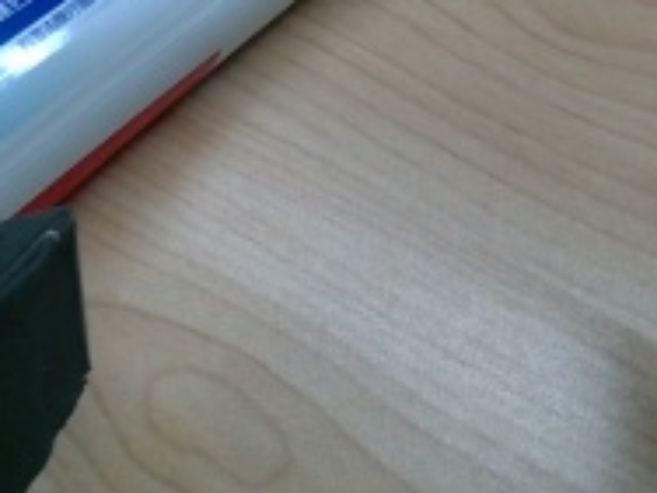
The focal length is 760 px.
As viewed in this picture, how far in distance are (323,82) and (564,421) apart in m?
0.074

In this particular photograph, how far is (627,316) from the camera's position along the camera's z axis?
0.122 metres

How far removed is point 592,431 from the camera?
0.115 metres

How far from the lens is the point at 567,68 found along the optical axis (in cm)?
14.1

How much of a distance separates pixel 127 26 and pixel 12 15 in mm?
17

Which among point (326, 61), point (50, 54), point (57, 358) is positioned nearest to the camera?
point (57, 358)

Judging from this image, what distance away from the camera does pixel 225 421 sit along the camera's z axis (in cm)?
12.0

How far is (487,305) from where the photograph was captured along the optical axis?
0.124 metres

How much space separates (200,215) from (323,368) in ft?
0.116

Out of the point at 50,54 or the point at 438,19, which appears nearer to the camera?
the point at 50,54

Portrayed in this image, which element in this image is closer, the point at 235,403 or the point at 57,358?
the point at 57,358

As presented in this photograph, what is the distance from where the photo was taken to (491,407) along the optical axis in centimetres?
11.8

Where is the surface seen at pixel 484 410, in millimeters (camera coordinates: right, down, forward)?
(24, 25, 118)

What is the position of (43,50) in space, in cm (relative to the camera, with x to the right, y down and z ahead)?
(-4.4, -3.0, 11.6)

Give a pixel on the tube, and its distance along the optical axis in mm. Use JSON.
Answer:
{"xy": [50, 5], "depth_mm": 118}

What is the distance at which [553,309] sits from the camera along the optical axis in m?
0.123

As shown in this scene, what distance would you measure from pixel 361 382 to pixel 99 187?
6.0 centimetres

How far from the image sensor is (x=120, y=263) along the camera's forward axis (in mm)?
132
